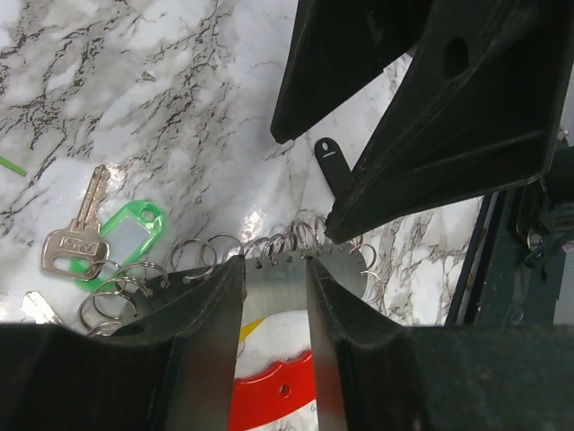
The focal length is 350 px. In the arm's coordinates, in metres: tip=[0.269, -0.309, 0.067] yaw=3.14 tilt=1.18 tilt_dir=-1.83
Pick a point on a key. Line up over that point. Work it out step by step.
Key: at (81, 241)
Where the gripper would land: (229, 272)
Error right in the image ≈ -0.071 m
Error up in the image ≈ 0.011 m
Image right, in the arm's axes = (cos(yaw), sin(yaw)) = (cos(3.14), sin(3.14)) = (-1.000, 0.002)
Image up, in the arm's axes = (-sin(yaw), cos(yaw)) = (-0.002, -1.000)
Move = error right · image right + error up · image up = -0.071 · (-1.000, 0.002) + 0.011 · (-0.002, -1.000) = (0.071, -0.011) m
Target = tip + move = (0.269, -0.309) + (0.071, -0.011) = (0.340, -0.320) m
Length of the move = √(0.071² + (-0.011)²) = 0.072 m
Lined up already (within 0.02 m)? 0.072 ≥ 0.02, so no
